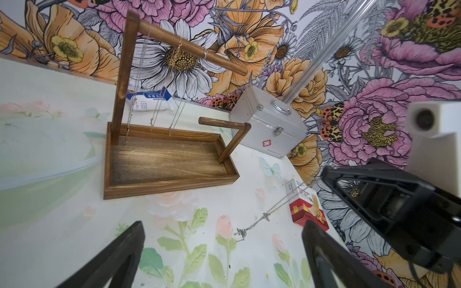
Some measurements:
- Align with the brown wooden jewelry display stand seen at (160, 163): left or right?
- left
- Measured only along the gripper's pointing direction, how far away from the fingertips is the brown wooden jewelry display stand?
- approximately 0.259 meters
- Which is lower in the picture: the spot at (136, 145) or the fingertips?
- the fingertips
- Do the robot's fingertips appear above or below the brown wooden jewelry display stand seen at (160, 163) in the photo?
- below
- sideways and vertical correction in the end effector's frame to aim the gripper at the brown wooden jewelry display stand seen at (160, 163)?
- 0.154 meters to the left and 0.135 meters down
